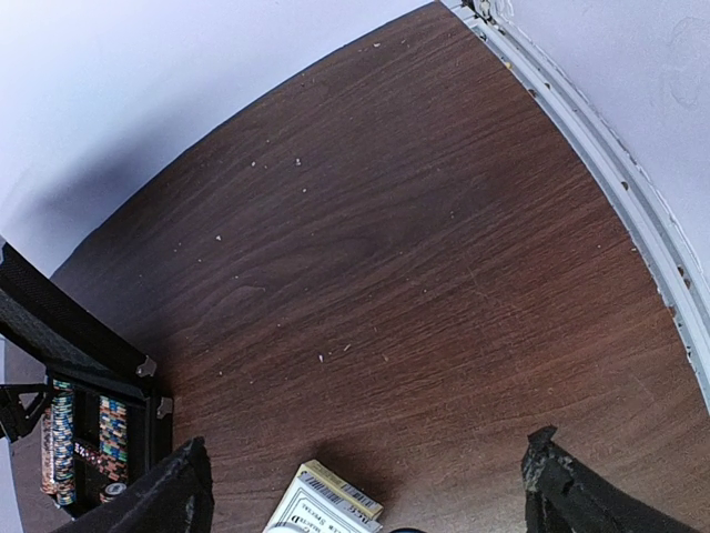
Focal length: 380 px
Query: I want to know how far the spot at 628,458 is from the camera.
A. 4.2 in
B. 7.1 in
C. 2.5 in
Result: B
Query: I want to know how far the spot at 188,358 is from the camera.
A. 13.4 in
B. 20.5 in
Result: A
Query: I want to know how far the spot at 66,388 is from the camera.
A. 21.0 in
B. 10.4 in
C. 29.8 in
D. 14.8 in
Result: D
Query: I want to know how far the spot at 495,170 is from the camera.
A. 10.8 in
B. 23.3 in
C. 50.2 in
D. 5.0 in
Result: A
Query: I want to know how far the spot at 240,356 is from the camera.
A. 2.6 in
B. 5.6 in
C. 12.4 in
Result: C
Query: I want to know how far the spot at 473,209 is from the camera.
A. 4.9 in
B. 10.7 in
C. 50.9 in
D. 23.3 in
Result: B
